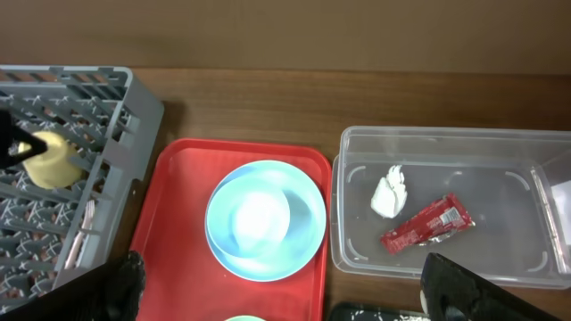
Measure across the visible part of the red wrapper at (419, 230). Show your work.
Physical size ~ 12.9 cm
Opposite edges: (387, 248), (463, 208)
Size in the image = sqrt((463 - 387)**2 + (248 - 208)**2) = 86 px
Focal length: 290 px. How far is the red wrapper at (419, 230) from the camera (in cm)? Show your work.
Depth = focal length * physical size / size in the image = 290 * 12.9 / 86 = 43.5 cm
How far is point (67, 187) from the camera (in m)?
0.469
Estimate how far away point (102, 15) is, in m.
0.502
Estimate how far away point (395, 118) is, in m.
0.510
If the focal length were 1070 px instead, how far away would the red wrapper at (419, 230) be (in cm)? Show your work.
Depth = focal length * physical size / size in the image = 1070 * 12.9 / 86 = 160.5 cm
